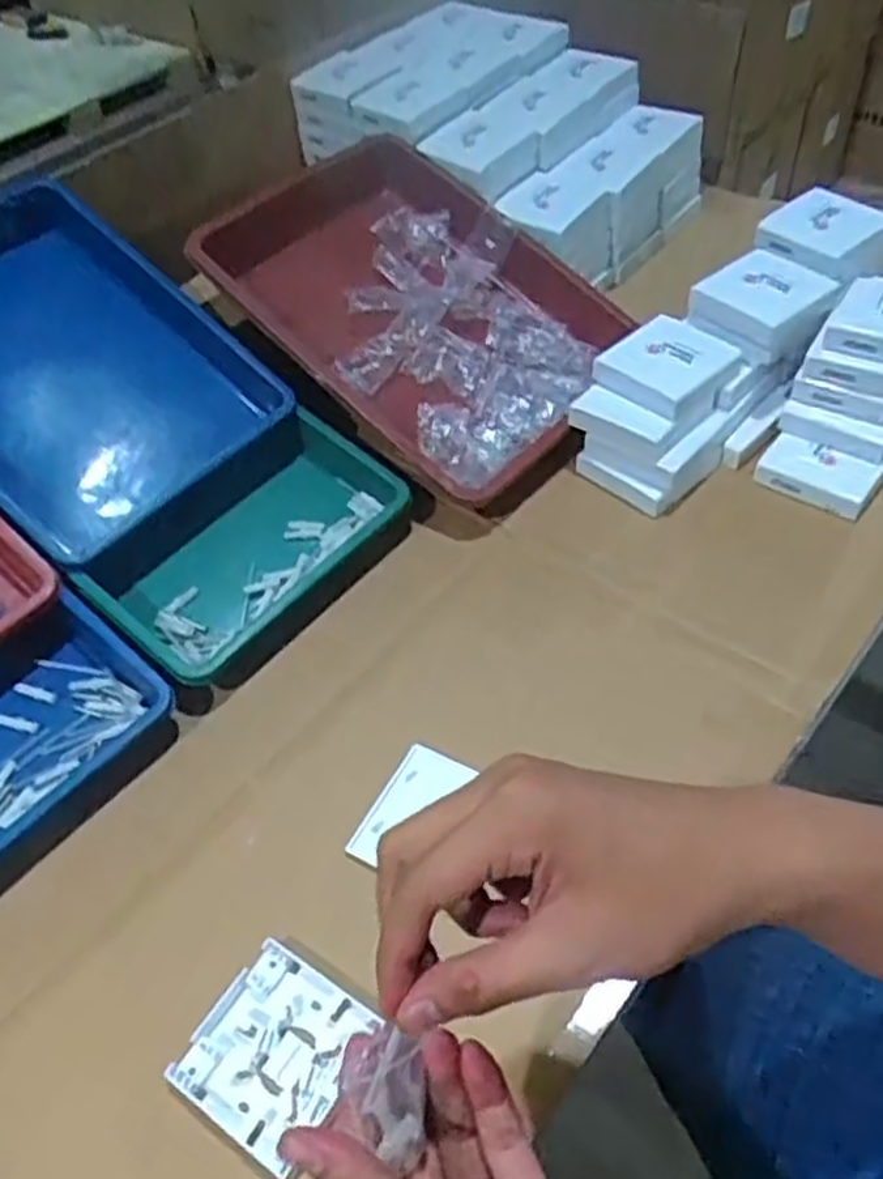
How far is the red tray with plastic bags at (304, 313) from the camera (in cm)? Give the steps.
Edges: (255, 196), (574, 449)
Physical size ≈ 36.9 cm
Size in the image = √((574 − 255)² + (449 − 196)²) = 407 px
Focal length ≈ 890 px
Depth = focal length × physical size ÷ size in the image = 890 × 36.9 ÷ 407 = 80.7 cm
